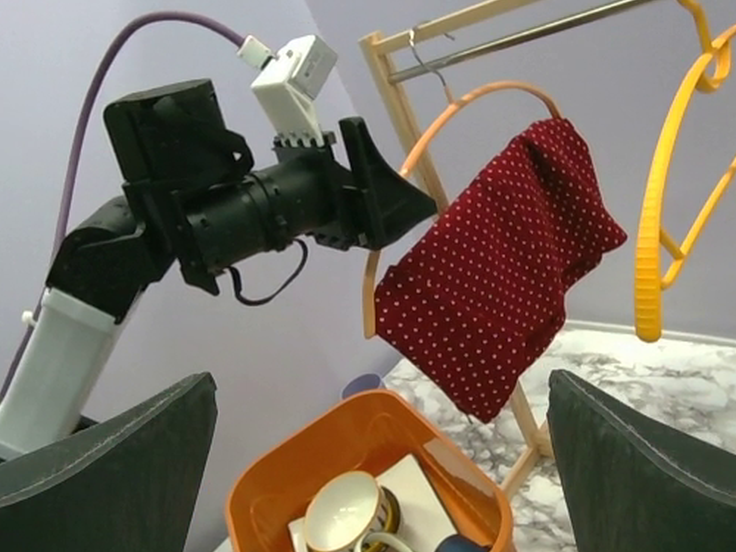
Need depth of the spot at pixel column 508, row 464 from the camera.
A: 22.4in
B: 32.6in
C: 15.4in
B

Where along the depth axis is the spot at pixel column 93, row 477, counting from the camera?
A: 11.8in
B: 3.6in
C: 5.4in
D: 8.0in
B

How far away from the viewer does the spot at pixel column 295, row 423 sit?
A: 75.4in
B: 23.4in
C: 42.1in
C

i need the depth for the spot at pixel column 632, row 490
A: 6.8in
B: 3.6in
B

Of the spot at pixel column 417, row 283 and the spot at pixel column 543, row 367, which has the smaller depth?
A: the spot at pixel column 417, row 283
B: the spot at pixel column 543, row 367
A

